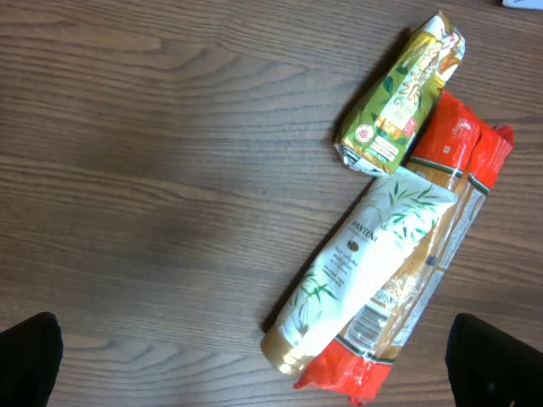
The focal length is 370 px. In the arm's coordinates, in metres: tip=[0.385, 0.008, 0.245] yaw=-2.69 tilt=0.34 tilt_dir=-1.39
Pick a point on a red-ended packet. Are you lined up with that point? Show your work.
Red-ended packet: at (464, 148)
Spot straight below the gripper: (220, 205)
Gap right in the picture ≈ 0.202 m
Gap up in the picture ≈ 0.055 m
Picture right, in the arm's axes = (cos(yaw), sin(yaw)) = (cos(-2.69), sin(-2.69)) = (-0.900, -0.436)
Picture up, in the arm's axes = (-sin(yaw), cos(yaw)) = (0.436, -0.900)
Move = gap right × picture right + gap up × picture up = 0.202 × (-0.900, -0.436) + 0.055 × (0.436, -0.900) = (-0.158, -0.138) m
New position = tip + move = (0.385, 0.008) + (-0.158, -0.138) = (0.227, -0.130) m
Length of the move = √((-0.158)² + (-0.138)²) = 0.210 m
Lined up (within 0.02 m)? 0.210 ≥ 0.02, so no
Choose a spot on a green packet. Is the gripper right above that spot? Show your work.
Green packet: at (388, 114)
Spot straight below the gripper: (220, 205)
Gap right in the picture ≈ 0.135 m
Gap up in the picture ≈ 0.081 m
Picture right, in the arm's axes = (cos(yaw), sin(yaw)) = (cos(-2.69), sin(-2.69)) = (-0.900, -0.436)
Picture up, in the arm's axes = (-sin(yaw), cos(yaw)) = (0.436, -0.900)
Move = gap right × picture right + gap up × picture up = 0.135 × (-0.900, -0.436) + 0.081 × (0.436, -0.900) = (-0.086, -0.132) m
New position = tip + move = (0.385, 0.008) + (-0.086, -0.132) = (0.299, -0.124) m
Length of the move = √((-0.086)² + (-0.132)²) = 0.158 m
Lined up (within 0.02 m)? 0.158 ≥ 0.02, so no
